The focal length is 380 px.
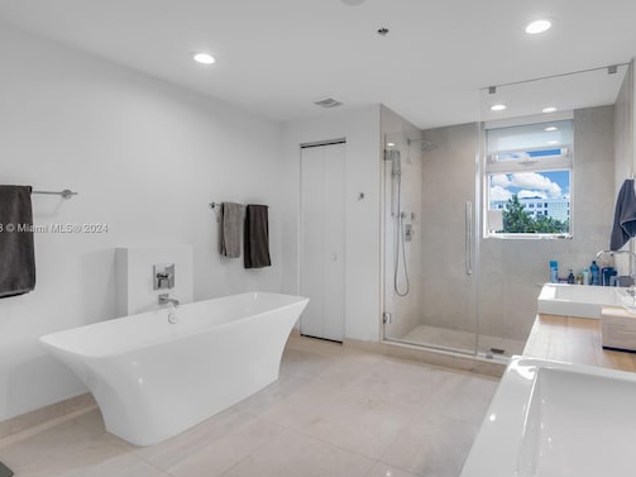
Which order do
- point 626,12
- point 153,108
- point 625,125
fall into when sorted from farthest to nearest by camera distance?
point 153,108 → point 625,125 → point 626,12

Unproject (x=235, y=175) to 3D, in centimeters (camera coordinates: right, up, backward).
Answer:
(-84, 66, -400)

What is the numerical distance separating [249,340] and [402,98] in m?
2.60

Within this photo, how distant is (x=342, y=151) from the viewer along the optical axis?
4.13m

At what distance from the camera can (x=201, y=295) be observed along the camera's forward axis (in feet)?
12.2

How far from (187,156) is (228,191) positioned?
0.55 meters

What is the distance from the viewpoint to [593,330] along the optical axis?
171 centimetres

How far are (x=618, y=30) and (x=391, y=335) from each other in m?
3.14

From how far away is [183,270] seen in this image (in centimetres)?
336

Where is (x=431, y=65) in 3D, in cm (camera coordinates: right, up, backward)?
(90, 135, -283)

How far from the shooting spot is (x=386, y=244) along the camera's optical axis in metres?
3.94

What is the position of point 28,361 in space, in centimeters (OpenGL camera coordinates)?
(-186, -79, -264)

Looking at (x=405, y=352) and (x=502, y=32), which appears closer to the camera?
(x=502, y=32)

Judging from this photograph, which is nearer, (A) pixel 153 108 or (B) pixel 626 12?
(B) pixel 626 12

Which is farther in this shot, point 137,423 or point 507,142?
point 507,142

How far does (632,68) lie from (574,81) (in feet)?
1.68

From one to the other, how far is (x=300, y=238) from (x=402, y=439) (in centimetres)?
259

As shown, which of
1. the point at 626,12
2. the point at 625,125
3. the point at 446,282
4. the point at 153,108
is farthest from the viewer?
the point at 446,282

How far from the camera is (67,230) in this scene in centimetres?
279

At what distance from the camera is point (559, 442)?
97 centimetres

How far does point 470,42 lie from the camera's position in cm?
245

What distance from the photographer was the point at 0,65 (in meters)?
2.48

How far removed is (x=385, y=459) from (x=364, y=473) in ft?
0.54
